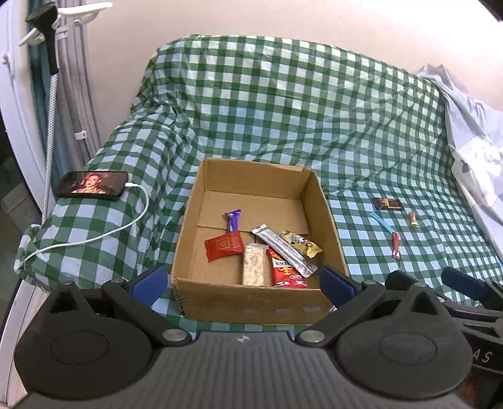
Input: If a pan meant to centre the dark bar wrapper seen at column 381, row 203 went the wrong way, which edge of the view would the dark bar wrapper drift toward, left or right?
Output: right
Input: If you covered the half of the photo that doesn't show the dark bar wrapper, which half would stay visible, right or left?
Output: right
